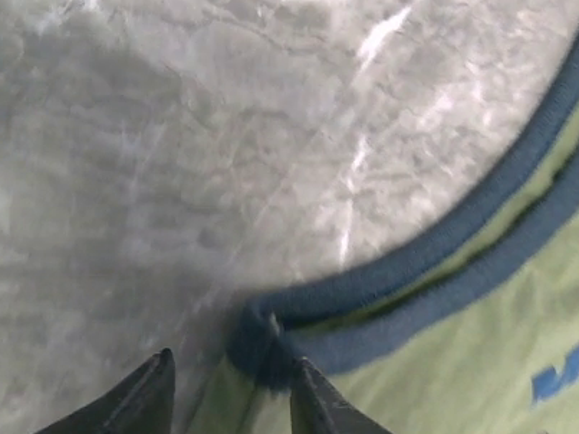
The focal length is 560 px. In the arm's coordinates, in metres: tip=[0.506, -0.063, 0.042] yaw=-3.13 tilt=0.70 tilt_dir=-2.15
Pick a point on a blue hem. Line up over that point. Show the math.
Blue hem: pixel (263, 349)
Where the gripper would land: (200, 337)
Gap right in the picture ≈ 0.019 m
Gap up in the picture ≈ -0.005 m
Picture right, in the arm's axes = (cos(yaw), sin(yaw)) = (cos(-3.13), sin(-3.13)) = (-1.000, -0.012)
Picture up, in the arm's axes = (-sin(yaw), cos(yaw)) = (0.012, -1.000)
Move = gap right * picture right + gap up * picture up = 0.019 * (-1.000, -0.012) + (-0.005) * (0.012, -1.000) = (-0.019, 0.005) m
Target = tip + move = (0.506, -0.063) + (-0.019, 0.005) = (0.487, -0.058) m
Length of the move = sqrt((-0.019)^2 + 0.005^2) = 0.01965 m
Lined up before the move (within 0.02 m)? 0.01965 < 0.02, so yes
